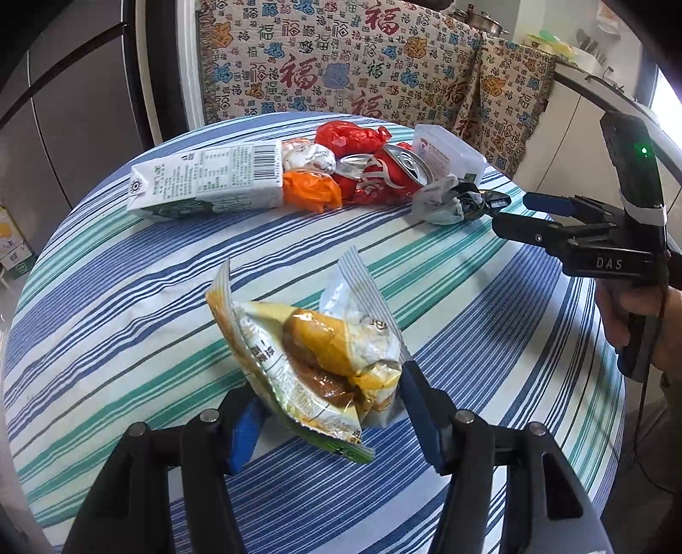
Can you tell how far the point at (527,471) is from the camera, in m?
0.046 metres.
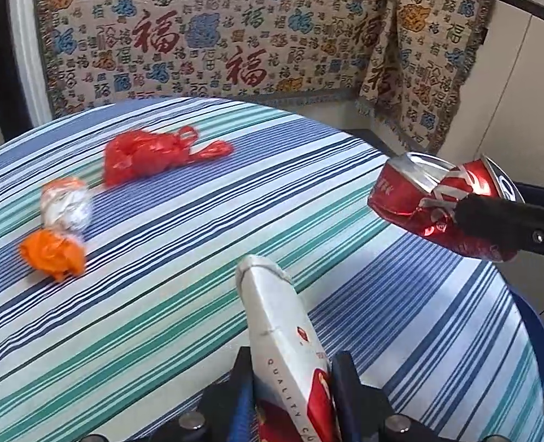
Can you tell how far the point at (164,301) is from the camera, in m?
0.196 metres.
